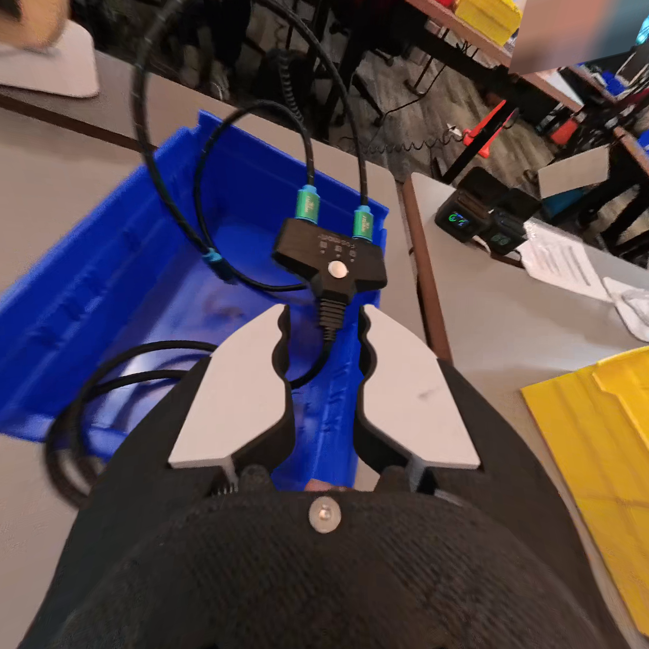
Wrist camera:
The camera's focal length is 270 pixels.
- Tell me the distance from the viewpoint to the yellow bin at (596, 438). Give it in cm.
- 30.7 centimetres
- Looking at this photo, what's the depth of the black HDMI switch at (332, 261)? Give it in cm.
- 21.3 centimetres
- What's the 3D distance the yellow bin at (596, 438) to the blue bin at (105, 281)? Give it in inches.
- 20.1 inches
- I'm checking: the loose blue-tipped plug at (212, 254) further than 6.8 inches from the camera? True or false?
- true
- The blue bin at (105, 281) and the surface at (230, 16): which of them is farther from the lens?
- the surface at (230, 16)
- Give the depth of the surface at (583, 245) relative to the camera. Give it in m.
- 0.715 metres
